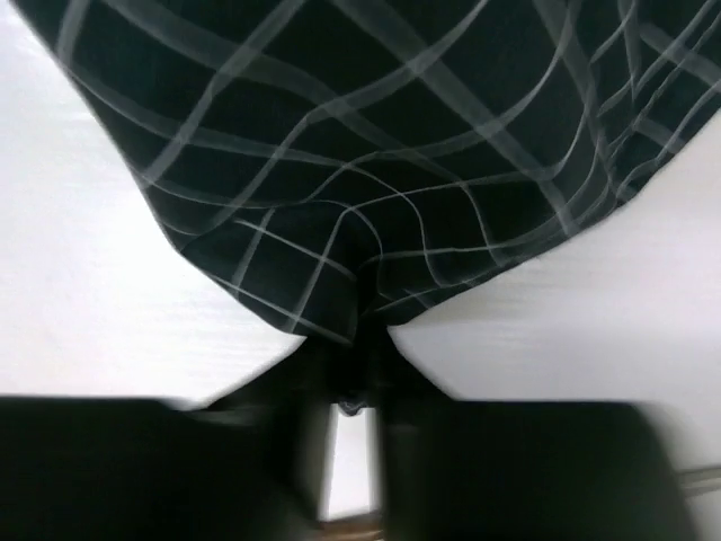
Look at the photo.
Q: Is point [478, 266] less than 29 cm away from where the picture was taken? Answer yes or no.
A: Yes.
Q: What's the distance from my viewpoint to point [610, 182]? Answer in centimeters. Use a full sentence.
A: Along the camera's viewing axis, point [610, 182] is 12.1 cm out.
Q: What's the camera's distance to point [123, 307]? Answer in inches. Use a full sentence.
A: In camera coordinates, point [123, 307] has a depth of 5.8 in.
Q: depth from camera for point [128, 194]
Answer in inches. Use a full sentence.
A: The z-distance from the camera to point [128, 194] is 5.0 in.
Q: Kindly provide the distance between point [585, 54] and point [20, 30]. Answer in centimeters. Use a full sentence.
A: Measured in 3D, the distance from point [585, 54] to point [20, 30] is 13.1 cm.
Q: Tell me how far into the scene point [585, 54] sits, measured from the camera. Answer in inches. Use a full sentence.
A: The range from the camera to point [585, 54] is 3.7 in.
